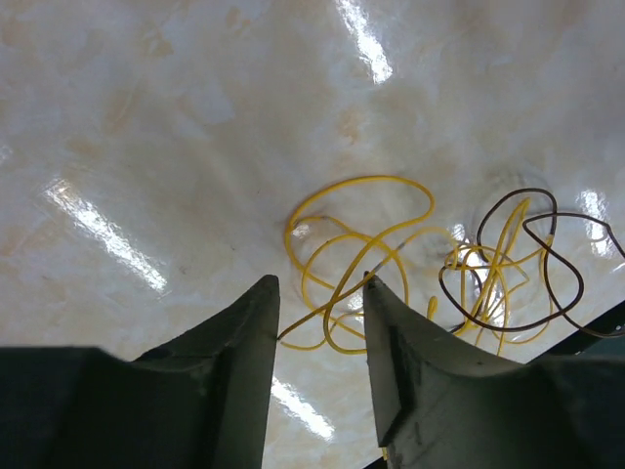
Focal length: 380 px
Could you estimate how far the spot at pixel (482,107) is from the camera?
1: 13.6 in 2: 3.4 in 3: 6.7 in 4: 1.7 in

3

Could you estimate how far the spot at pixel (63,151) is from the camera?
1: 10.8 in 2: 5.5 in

2

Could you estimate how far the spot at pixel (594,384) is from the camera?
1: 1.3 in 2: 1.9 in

1

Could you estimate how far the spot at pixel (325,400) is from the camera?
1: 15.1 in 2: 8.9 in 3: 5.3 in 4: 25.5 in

2

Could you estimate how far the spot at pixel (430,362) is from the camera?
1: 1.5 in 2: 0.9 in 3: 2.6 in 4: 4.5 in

3

